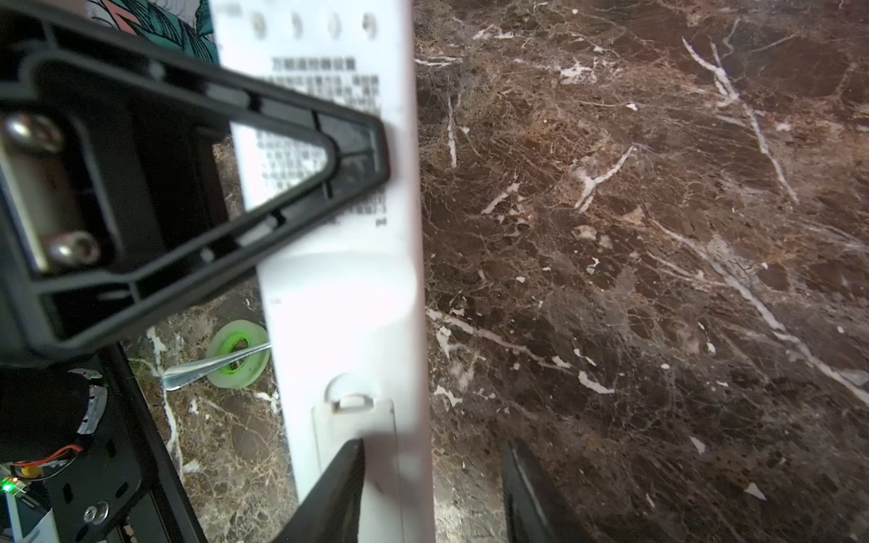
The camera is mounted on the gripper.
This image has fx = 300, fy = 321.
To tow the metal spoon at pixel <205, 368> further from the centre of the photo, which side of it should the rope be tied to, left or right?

Left

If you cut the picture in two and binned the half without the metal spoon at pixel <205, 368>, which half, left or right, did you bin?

Right

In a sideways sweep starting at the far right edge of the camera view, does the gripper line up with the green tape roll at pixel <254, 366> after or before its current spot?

After

